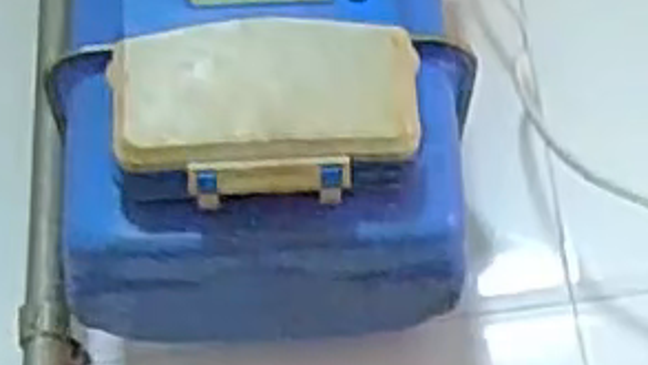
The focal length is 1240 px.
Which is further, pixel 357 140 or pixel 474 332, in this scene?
pixel 474 332

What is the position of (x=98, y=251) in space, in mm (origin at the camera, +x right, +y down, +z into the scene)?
(-96, 29, 527)

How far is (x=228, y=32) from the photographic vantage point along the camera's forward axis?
50.8 cm

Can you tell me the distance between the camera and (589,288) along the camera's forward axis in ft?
2.108

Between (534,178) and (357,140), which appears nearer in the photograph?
(357,140)

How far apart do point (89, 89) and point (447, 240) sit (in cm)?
16.7

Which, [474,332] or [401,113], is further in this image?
[474,332]

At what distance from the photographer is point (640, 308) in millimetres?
632

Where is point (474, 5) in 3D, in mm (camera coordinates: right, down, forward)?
(87, -103, 722)

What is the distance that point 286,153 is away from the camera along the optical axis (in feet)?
1.631

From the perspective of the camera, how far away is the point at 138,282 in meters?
0.541

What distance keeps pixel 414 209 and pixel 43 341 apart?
20.9 centimetres

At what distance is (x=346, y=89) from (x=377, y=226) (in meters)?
0.062

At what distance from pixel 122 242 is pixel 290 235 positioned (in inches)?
2.80

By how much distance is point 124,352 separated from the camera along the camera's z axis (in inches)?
26.24

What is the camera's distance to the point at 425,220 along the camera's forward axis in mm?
528

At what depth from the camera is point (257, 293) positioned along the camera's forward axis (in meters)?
0.558

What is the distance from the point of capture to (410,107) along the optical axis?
0.506m

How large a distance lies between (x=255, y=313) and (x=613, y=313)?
192 millimetres

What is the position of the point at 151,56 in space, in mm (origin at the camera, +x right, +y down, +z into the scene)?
(-70, -51, 501)

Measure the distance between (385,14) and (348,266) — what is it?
110 millimetres
